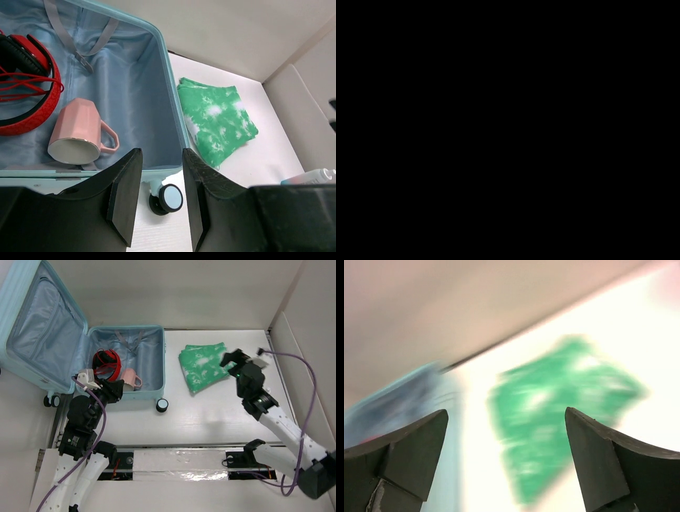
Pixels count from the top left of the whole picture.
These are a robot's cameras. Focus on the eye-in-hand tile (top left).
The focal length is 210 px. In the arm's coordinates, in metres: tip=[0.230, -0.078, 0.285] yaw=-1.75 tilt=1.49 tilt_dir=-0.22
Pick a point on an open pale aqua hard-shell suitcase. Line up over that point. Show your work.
Open pale aqua hard-shell suitcase: pixel (170, 89)
Spot straight below the gripper: (93, 217)
Error right in the picture ≈ 0.103 m
Error up in the picture ≈ 0.266 m
Picture right, in the arm's axes = (cos(yaw), sin(yaw)) = (cos(-1.75), sin(-1.75)) = (-0.178, -0.984)
Picture up, in the arm's axes = (-sin(yaw), cos(yaw)) = (0.984, -0.178)
Move = error right × picture right + error up × picture up = 0.103 × (-0.178, -0.984) + 0.266 × (0.984, -0.178) = (0.243, -0.149) m
New position = tip + move = (0.230, -0.078) + (0.243, -0.149) = (0.473, -0.227) m
Length of the move = √(0.243² + (-0.149)²) = 0.285 m
Lined up before moving (within 0.02 m)? 0.285 ≥ 0.02, so no
